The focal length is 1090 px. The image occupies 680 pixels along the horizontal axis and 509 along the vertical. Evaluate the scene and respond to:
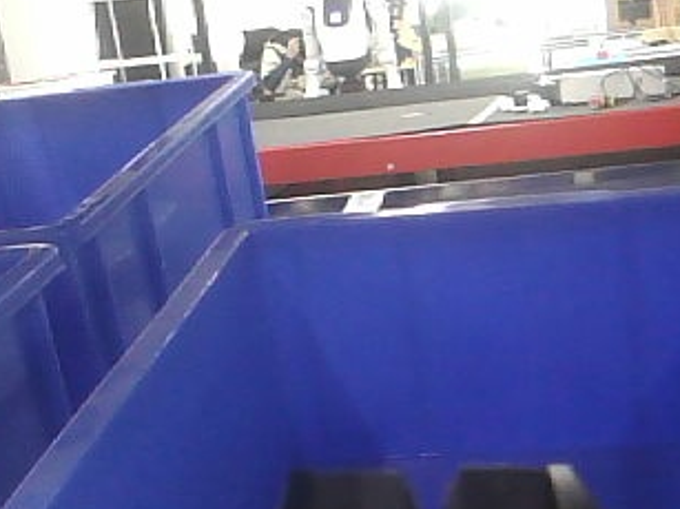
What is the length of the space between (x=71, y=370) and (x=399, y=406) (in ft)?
0.681

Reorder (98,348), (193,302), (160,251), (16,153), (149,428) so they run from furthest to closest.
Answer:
1. (16,153)
2. (160,251)
3. (98,348)
4. (193,302)
5. (149,428)

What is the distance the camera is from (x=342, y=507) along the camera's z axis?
10.4 cm

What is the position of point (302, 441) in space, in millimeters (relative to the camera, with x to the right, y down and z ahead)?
(-23, 119, 698)

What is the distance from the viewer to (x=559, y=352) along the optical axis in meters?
0.663

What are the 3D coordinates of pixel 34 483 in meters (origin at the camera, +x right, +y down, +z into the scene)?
(-0.114, 0.087, 0.427)

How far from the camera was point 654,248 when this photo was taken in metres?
0.632

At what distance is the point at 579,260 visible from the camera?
0.642m

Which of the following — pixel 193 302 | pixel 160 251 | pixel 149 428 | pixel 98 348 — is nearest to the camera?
pixel 149 428

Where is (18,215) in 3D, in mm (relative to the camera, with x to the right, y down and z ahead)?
(-338, -41, 1199)

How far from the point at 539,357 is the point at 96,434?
0.303 m

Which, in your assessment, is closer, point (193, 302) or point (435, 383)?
point (193, 302)

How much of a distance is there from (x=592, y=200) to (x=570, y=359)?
0.339ft

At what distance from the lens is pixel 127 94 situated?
115.4cm

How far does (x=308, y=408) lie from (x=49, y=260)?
0.182m

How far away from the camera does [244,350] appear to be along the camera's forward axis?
2.072 ft

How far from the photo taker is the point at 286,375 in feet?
2.250

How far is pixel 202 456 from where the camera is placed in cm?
55.6

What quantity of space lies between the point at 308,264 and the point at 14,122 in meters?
0.615

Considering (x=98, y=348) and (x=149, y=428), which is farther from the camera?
(x=98, y=348)

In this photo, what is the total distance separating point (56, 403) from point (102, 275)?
105 millimetres

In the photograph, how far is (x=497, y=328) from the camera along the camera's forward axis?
0.665 metres
